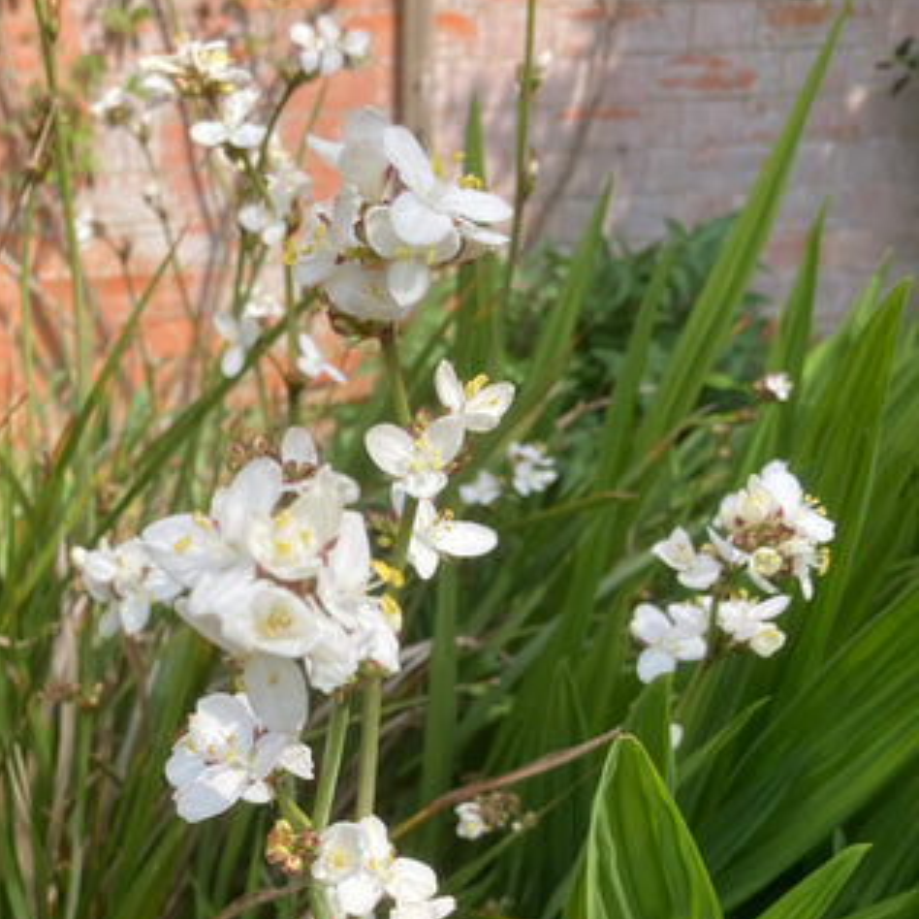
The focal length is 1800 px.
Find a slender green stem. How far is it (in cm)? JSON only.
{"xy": [524, 88], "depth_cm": 90.3}
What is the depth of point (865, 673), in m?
0.82
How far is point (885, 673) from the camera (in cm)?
81.4
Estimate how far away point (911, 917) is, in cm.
75.2
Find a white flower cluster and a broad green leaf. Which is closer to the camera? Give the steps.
White flower cluster: at (254, 612), depth ≈ 52.5 cm
Broad green leaf: at (728, 274), depth ≈ 104.8 cm
Comparison: 52.5 < 104.8
Answer: white flower cluster
